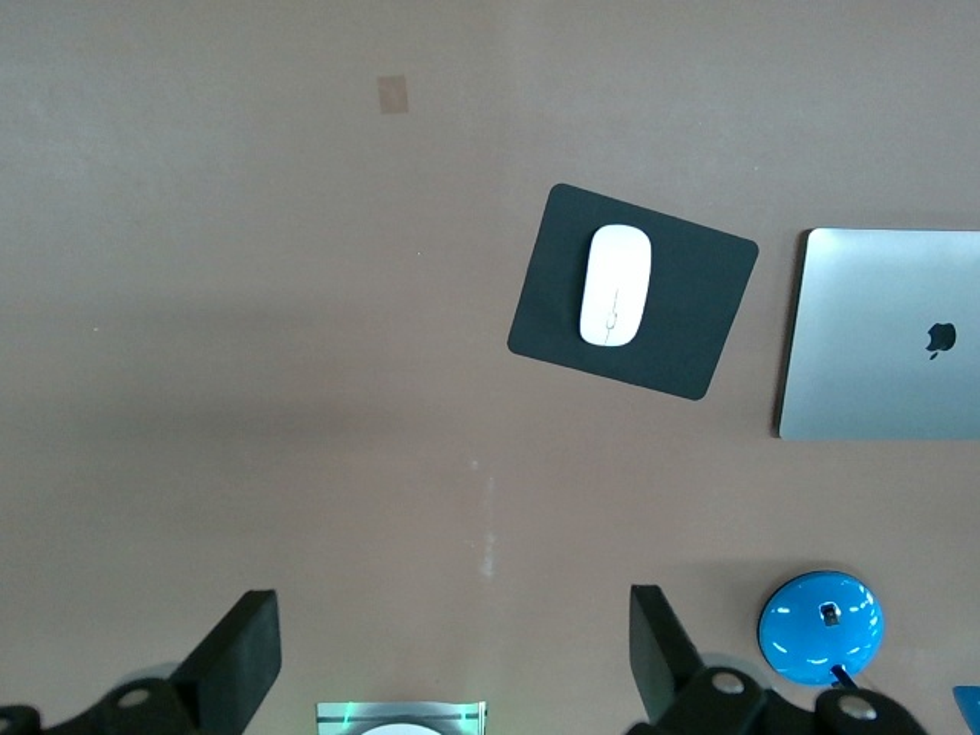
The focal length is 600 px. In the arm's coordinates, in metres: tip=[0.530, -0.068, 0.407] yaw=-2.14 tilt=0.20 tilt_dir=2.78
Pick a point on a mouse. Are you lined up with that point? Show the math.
Mouse: at (617, 274)
Spot straight below the gripper: (464, 317)
Offset right in the image ≈ 0.140 m
Offset up in the image ≈ 0.039 m
Image right, in the arm's axes = (cos(yaw), sin(yaw)) = (cos(-2.14), sin(-2.14)) = (-0.539, -0.842)
Image up, in the arm's axes = (-sin(yaw), cos(yaw)) = (0.842, -0.539)
Move = offset right * image right + offset up * image up = 0.140 * (-0.539, -0.842) + 0.039 * (0.842, -0.539) = (-0.043, -0.139) m
Target = tip + move = (0.530, -0.068) + (-0.043, -0.139) = (0.487, -0.207) m
Distance to move = sqrt((-0.043)^2 + (-0.139)^2) = 0.145 m
Lined up (within 0.02 m)? 0.145 >= 0.02, so no
